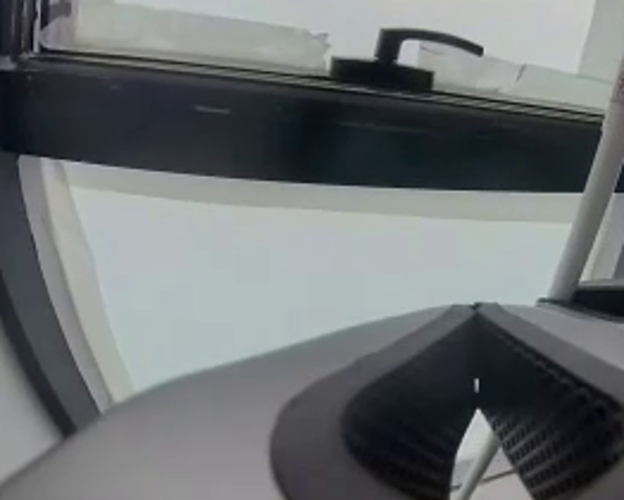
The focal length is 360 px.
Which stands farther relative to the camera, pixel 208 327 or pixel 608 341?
pixel 208 327

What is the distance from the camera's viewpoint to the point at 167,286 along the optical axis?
1.774 ft

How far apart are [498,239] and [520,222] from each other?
0.135 feet

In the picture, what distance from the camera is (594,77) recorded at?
1.173 ft

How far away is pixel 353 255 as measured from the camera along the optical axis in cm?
50.3

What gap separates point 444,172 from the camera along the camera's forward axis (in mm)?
374

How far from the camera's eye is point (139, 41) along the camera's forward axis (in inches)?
15.19

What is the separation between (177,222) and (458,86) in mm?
386

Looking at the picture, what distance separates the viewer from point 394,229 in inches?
18.84

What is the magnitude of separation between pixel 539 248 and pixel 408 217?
0.232 meters

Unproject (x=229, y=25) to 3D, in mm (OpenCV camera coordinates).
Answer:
(-109, -237, 370)

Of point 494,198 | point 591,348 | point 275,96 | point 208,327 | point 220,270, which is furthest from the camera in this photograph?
point 208,327

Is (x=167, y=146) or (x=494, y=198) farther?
(x=494, y=198)

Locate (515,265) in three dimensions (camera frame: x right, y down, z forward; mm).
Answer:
(308, 41, 518)

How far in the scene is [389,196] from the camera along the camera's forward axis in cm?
45.0

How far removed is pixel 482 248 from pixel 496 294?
10.3 cm

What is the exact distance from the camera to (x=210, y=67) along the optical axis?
351mm

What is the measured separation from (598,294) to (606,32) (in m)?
0.400

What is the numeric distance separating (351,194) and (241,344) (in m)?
0.297

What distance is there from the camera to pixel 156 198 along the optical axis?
464 mm

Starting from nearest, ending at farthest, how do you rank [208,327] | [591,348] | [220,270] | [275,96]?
[591,348]
[275,96]
[220,270]
[208,327]

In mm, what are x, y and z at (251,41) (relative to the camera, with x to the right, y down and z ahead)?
(-83, -223, 378)

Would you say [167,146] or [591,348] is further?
[167,146]
